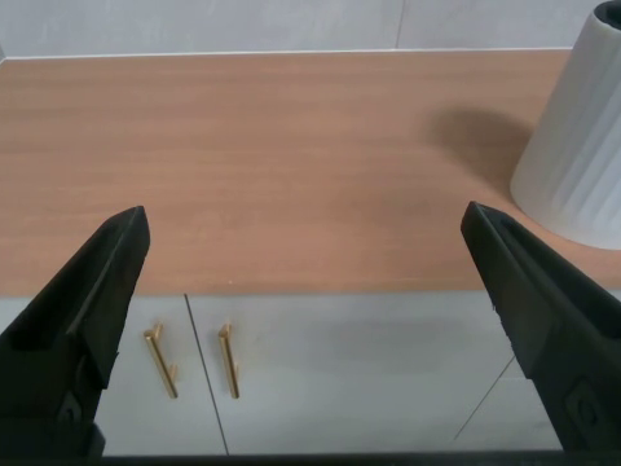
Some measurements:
The distance separating pixel (426, 82) and the holder at (613, 130) is roughly 429 mm.
Comparing how far pixel (418, 35) and pixel (545, 176) are from the camera, the nearer is pixel (545, 176).
The holder at (613, 130) appears at a camera distance of 393 mm.
The camera depth at pixel (462, 405) is 680 mm.
Depth-wise, of pixel (396, 34) and pixel (338, 263), the nearer is pixel (338, 263).
The camera is separated from pixel (426, 82) by 777 mm.
Straight-line distance, pixel (338, 263) to pixel (559, 53): 783 mm.
